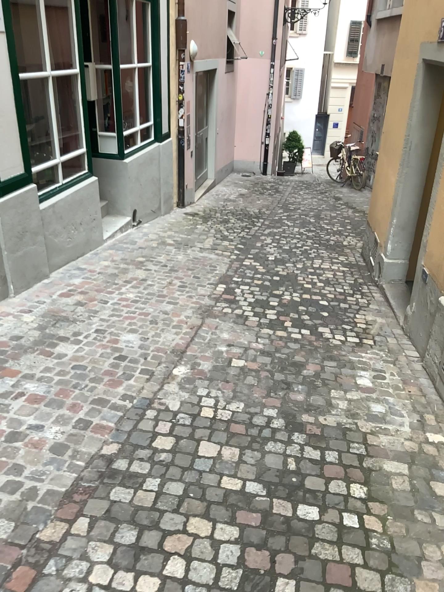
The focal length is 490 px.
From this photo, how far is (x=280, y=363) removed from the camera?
10.8 feet

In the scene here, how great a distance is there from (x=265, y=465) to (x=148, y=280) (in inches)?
98.1

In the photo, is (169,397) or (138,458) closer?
(138,458)

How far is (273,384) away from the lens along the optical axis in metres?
3.04

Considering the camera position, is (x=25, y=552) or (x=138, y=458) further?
(x=138, y=458)

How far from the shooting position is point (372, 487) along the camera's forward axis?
222 cm

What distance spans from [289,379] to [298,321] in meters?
0.91

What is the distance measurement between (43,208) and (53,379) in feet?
6.46

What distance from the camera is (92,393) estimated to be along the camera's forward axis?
2.79 metres

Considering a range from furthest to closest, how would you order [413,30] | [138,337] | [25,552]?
[413,30] → [138,337] → [25,552]

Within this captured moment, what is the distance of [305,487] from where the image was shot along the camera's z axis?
7.24 feet

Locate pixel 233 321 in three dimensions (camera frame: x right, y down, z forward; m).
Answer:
(0.10, 0.25, 3.85)

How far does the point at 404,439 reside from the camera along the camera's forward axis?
2.58 meters

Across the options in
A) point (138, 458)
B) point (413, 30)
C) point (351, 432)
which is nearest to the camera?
point (138, 458)

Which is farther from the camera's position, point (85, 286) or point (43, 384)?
point (85, 286)

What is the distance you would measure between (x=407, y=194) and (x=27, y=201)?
331 cm

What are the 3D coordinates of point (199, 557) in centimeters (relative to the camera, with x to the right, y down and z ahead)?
(-8, 98, 179)

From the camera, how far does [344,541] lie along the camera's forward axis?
1931 millimetres

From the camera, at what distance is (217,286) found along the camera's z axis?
14.6 ft

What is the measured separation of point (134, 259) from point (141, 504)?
314cm

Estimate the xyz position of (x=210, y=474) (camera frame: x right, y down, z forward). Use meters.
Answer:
(-0.05, 0.85, 2.26)

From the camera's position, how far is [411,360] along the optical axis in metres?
3.44

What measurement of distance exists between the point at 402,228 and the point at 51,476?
12.4 ft
